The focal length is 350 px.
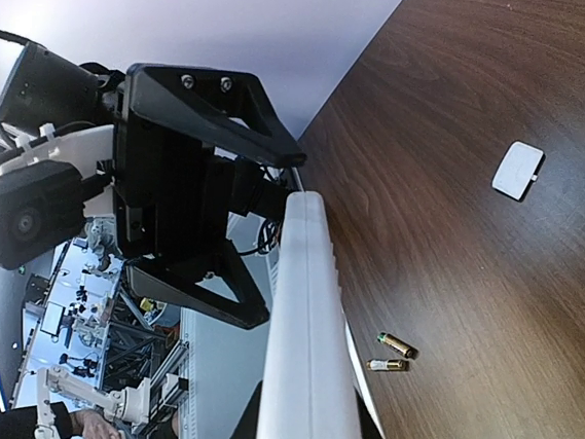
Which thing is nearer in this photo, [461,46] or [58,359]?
[461,46]

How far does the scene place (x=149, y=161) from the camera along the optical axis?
0.16 metres

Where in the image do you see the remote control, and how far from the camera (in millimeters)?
[304, 337], 65 millimeters

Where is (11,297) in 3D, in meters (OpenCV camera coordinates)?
(-3.573, 1.015, 3.372)

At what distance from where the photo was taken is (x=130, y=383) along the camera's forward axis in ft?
10.29

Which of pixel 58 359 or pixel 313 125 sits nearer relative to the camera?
pixel 313 125

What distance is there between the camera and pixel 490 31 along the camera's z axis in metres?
0.33

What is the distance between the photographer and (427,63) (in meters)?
0.42

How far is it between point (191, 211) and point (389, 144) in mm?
326

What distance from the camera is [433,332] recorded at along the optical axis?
0.28m

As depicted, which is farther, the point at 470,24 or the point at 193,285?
the point at 470,24

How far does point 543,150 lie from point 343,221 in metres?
0.27

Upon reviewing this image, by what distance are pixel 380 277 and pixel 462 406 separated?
16.9 cm

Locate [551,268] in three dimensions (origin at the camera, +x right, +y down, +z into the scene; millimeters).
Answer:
(194, 38, 210)

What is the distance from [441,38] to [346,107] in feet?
0.68

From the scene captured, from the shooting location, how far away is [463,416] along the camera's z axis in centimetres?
22.5

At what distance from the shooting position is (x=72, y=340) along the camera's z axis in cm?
279.0

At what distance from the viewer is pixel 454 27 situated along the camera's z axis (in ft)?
1.29
